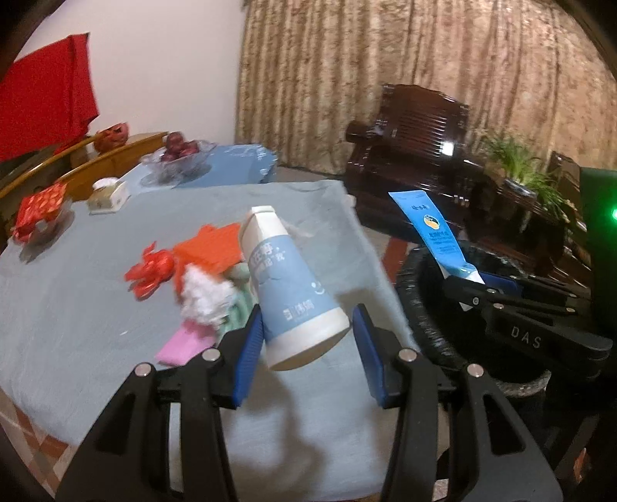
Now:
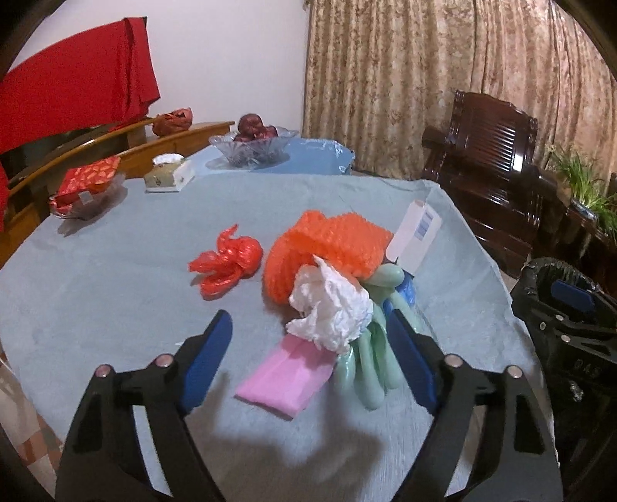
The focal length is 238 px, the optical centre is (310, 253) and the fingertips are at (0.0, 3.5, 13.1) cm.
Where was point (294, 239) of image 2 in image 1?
[175, 251]
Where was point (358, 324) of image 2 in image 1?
[222, 306]
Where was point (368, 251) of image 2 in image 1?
[222, 256]
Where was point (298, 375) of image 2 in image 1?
[189, 343]
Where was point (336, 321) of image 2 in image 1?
[197, 306]
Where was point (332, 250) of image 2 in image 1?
[196, 257]
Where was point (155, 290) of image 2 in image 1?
[103, 298]
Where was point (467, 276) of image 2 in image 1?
[345, 262]
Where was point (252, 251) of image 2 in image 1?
[167, 261]
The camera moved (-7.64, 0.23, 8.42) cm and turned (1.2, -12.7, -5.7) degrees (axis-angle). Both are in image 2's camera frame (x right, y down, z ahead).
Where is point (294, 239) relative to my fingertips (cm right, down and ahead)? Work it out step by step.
Same point in image 1: (175, 251)
Lens distortion: too large to triangulate
Depth ≈ 16.7 cm
Right of the camera = (x - centre x) × depth / focal length = (294 - 310) × 16.7 / 238 = -1.1 cm
Down from the camera = (y - centre y) × depth / focal length = (239 - 253) × 16.7 / 238 = -1.0 cm
From the fingertips = (right, down, depth) - fingertips = (-1.1, -1.0, 16.7) - (0.0, 3.5, 13.1) = (-1.1, -4.5, 3.6) cm
Would closing now pinch that exact spot? no
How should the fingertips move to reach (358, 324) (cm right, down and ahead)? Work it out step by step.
Same point in image 1: (222, 306)
Lens distortion: too large to triangulate
Depth ≈ 15.7 cm
Right of the camera ≈ 3.3 cm
Down from the camera ≈ 4.9 cm
From the fingertips = (right, down, depth) - fingertips = (3.3, 4.9, 15.7) - (0.0, 3.5, 13.1) = (3.3, 1.4, 2.6) cm
Would closing now pinch that exact spot? no
